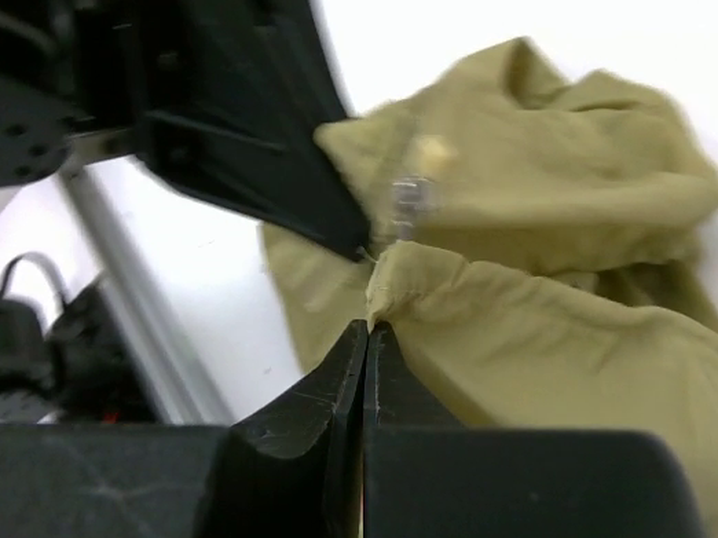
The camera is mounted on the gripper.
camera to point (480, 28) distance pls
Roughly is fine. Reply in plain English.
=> Point (480, 28) has a depth from the camera of 17in.
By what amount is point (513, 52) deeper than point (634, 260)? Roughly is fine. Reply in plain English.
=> With point (634, 260) set to zero depth, point (513, 52) sits at 3in.
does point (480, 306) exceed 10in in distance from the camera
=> nope
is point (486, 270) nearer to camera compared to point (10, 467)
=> nope
